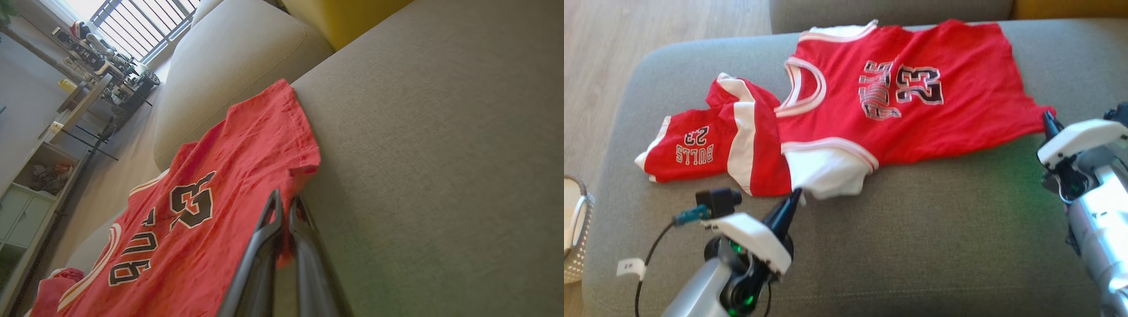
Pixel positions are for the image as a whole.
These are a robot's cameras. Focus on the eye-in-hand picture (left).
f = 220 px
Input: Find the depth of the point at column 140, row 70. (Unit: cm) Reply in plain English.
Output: From the viewpoint of this photo, the point at column 140, row 70 is 257.0 cm away.
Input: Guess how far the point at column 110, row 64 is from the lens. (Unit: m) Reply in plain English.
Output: Relative to the camera, the point at column 110, row 64 sits at a depth of 2.249 m.
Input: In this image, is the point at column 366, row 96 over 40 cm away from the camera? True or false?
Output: false
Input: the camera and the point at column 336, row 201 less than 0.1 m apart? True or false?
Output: false
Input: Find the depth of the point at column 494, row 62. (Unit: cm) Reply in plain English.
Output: From the lens, the point at column 494, row 62 is about 17.0 cm away.
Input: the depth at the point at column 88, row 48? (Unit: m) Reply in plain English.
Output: The estimated depth of the point at column 88, row 48 from the camera is 2.115 m.
